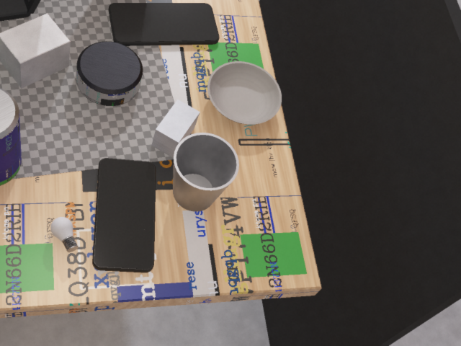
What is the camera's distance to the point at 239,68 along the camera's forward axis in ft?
3.208

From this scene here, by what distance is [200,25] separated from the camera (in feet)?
3.309

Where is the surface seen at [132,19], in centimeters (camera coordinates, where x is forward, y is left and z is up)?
(98.5, 13.7, 21.6)

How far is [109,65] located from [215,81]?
0.147m

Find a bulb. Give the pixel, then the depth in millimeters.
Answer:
[64, 233], 794 millimeters

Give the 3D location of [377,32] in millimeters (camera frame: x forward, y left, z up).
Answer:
(1140, -239, 229)

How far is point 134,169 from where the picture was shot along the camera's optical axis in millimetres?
869

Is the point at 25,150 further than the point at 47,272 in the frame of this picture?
Yes

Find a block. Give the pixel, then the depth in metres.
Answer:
[175,127], 0.876 metres

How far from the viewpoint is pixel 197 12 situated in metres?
1.019

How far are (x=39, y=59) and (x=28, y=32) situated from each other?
0.124ft

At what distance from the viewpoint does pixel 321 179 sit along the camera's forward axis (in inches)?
53.93

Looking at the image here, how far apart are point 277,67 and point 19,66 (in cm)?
83.4

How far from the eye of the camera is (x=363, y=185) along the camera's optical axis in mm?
1198

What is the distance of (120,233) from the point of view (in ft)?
2.699

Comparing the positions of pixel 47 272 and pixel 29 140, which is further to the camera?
pixel 29 140

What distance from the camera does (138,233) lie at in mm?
828

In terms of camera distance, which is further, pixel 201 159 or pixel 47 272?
pixel 201 159

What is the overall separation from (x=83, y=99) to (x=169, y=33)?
0.541ft
